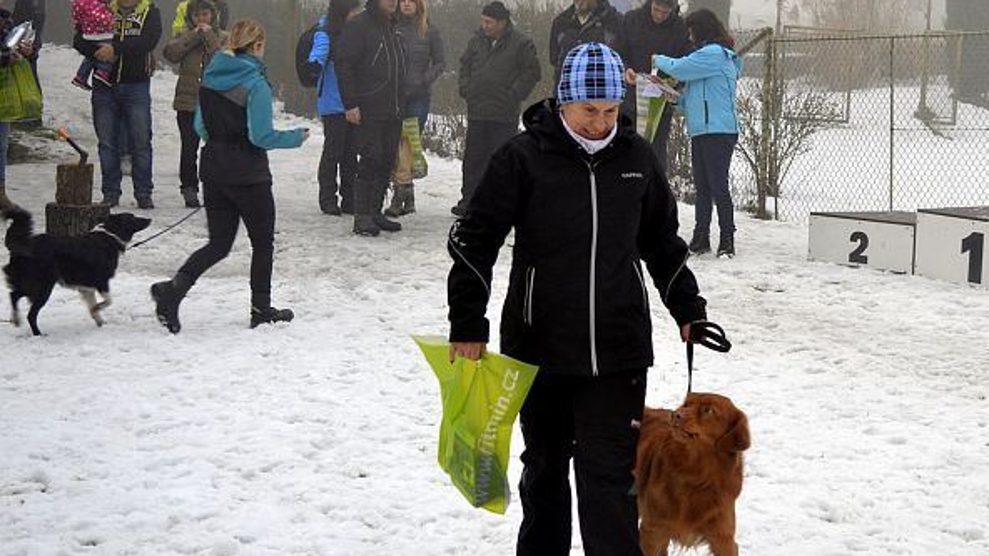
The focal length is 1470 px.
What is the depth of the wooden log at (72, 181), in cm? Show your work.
Edge pixels: (74, 162), (74, 205)
Physical size ≈ 29.7 cm
Size in pixels = 205 − 162 = 43 px
Depth = focal length × physical size / size in pixels = 1470 × 29.7 / 43 = 1015.3 cm
